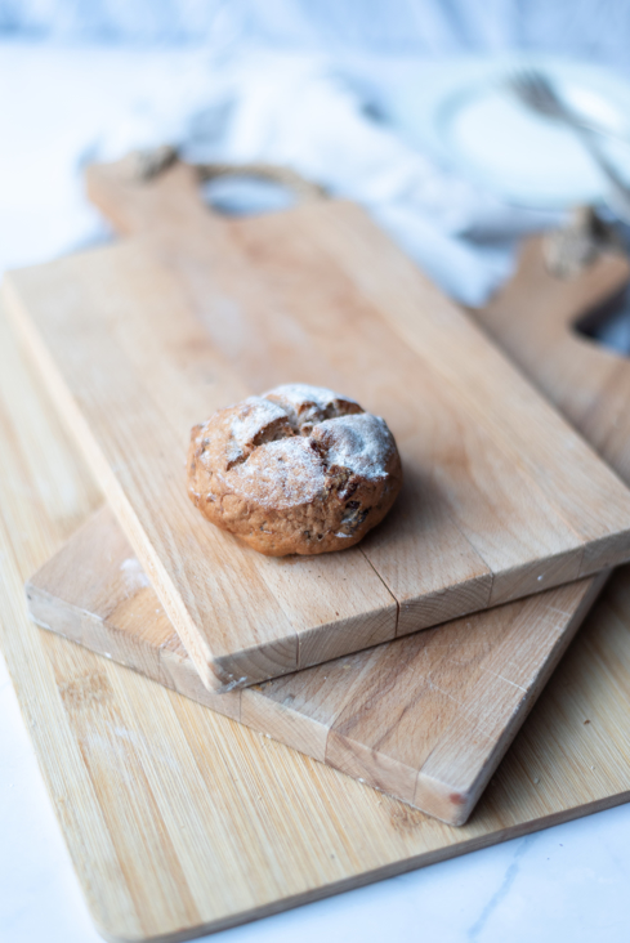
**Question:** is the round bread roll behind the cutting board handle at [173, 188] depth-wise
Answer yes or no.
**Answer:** no

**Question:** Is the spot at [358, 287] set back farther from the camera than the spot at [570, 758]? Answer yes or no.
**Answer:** yes

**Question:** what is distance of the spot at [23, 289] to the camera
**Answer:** 69.4 centimeters, roughly.

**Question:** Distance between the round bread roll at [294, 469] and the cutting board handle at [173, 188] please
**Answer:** The distance is about 30.3 centimeters.

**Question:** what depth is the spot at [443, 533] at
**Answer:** The depth is 57.2 centimeters.

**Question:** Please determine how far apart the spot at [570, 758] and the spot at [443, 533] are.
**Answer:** Approximately 10.3 centimeters.

